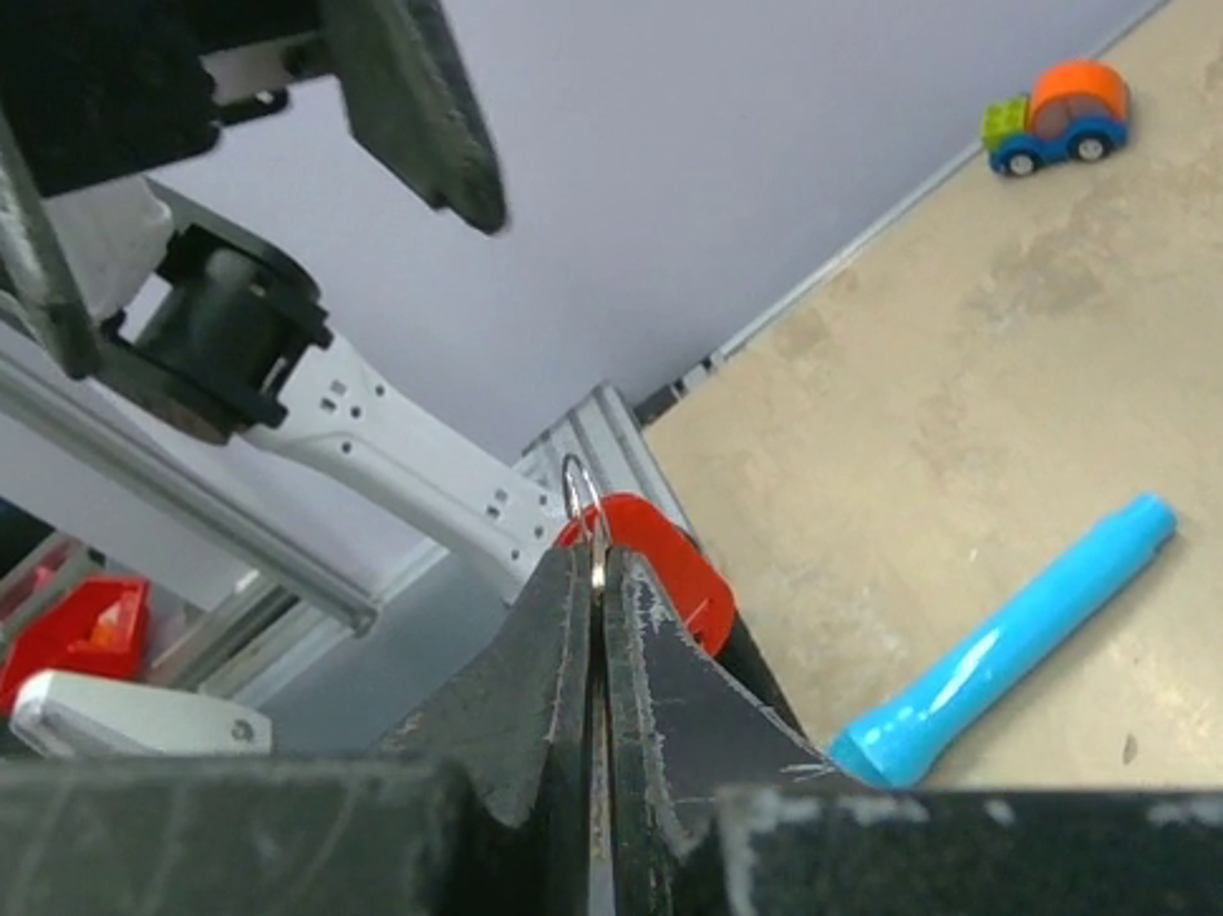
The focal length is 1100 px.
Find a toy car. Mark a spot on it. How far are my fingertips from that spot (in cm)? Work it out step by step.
Where the fingertips would meet: at (596, 633), depth ≈ 14.8 cm
Toy car: at (1060, 122), depth ≈ 76.3 cm
Forward = object depth - fingertip depth = 76.3 - 14.8 = 61.5 cm
Right of the fingertips ≈ 31.7 cm
Down from the fingertips ≈ -24.8 cm
Distance = √(forward² + right² + down²) = √(61.5² + 31.7² + (-24.8)²) = 73.5 cm
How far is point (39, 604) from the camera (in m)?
1.45
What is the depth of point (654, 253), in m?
0.89
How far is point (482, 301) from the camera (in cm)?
87.1
